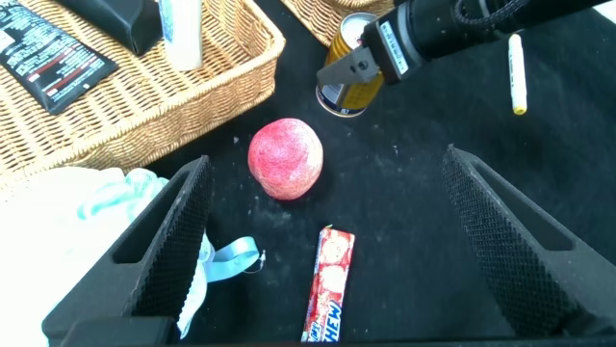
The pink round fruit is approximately 63 mm in width.
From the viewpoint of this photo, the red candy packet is 271 mm away.
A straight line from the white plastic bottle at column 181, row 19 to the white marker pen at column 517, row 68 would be 447 mm long.
